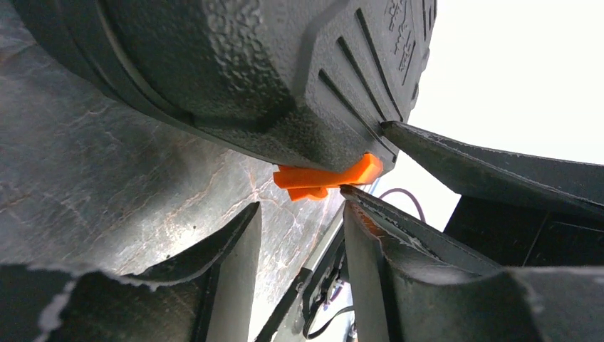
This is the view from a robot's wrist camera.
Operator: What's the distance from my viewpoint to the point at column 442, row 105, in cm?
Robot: About 54.9 centimeters.
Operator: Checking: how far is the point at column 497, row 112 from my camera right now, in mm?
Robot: I'd estimate 516 millimeters.
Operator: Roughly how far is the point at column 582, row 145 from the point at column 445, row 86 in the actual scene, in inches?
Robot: It's about 9.1 inches.
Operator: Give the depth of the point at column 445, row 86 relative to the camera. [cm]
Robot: It's 53.1 centimeters away.
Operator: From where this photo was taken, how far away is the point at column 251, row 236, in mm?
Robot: About 113 millimeters from the camera.
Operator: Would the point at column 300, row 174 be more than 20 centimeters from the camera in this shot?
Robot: no
